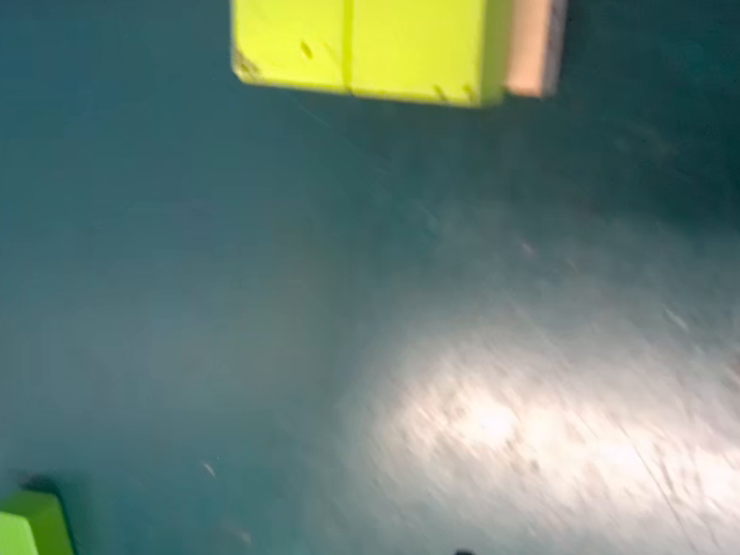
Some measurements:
Query: Report the depth value at the spot at pixel (46,461). (Unit: millimetres)
Result: I'd estimate 285 millimetres.
Query: Report the depth value at the spot at pixel (420,472). (Unit: millimetres)
Result: I'd estimate 185 millimetres.
Query: Report the depth value at the spot at pixel (175,549). (Unit: millimetres)
Result: I'd estimate 255 millimetres.
Query: Report the depth value at the spot at pixel (147,323). (Unit: millimetres)
Result: I'd estimate 230 millimetres.
